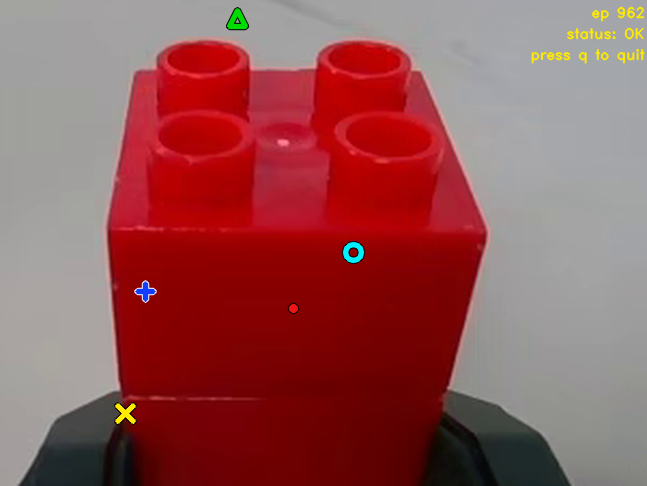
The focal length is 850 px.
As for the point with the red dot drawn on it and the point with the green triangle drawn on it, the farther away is the point with the green triangle drawn on it.
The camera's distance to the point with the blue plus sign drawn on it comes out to 0.07 m.
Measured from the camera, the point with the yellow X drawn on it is 0.08 m away.
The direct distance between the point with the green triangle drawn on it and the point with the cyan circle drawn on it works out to 0.17 m.
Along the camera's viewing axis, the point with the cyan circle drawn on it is 0.07 m out.
